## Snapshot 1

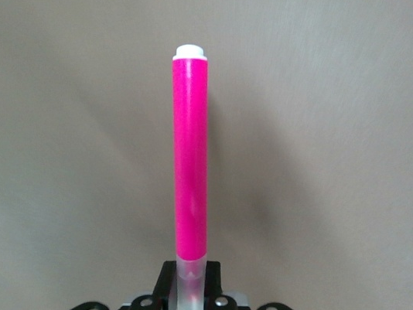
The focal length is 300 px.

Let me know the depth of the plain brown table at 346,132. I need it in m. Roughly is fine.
Roughly 0.20 m from the viewpoint.
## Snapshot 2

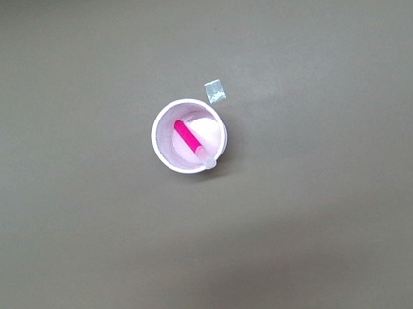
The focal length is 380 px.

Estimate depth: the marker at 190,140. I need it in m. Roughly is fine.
0.52 m, roughly.
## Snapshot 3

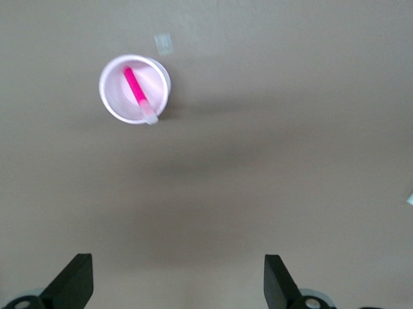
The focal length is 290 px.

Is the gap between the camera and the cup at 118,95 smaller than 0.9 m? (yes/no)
Yes
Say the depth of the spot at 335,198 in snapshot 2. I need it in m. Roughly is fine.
Looks like 0.54 m.
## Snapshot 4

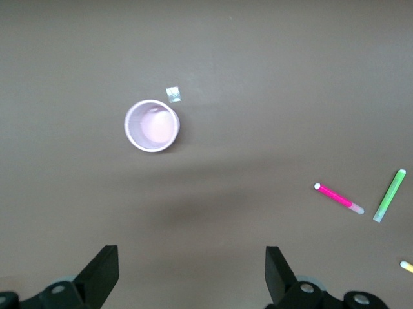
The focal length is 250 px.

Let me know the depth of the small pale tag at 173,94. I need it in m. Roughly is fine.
It's roughly 0.52 m from the lens.
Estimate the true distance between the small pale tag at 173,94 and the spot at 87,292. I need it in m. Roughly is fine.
They're about 0.45 m apart.
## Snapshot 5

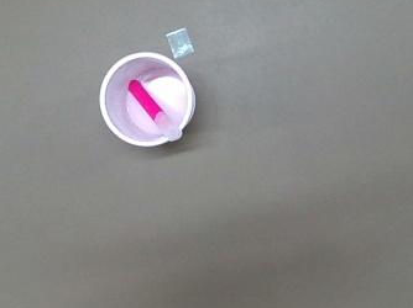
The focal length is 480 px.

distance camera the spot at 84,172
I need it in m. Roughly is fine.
The depth is 0.57 m.
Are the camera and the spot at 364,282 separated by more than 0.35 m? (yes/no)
Yes
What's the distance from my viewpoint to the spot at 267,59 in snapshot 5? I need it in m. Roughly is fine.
Roughly 0.55 m.
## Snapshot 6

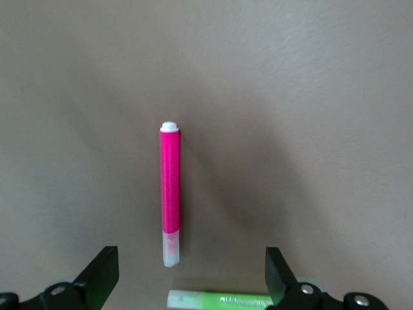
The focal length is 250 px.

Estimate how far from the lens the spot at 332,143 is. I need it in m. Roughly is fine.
The depth is 0.19 m.
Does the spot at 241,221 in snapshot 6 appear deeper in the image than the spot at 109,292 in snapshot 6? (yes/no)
Yes
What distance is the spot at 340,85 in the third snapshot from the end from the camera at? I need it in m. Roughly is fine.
Depth: 0.53 m.
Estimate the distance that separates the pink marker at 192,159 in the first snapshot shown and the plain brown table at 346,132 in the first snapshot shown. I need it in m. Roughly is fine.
It comes to 0.13 m.
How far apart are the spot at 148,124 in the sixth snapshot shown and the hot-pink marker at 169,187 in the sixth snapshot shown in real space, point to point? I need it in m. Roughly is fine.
I get 0.06 m.
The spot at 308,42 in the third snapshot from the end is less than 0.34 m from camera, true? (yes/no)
No
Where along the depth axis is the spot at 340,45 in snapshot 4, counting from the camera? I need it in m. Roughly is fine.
About 0.52 m.
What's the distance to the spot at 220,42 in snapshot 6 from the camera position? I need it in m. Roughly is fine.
Roughly 0.19 m from the viewpoint.
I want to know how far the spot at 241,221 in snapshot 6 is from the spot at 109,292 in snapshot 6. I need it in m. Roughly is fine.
Close to 0.12 m.
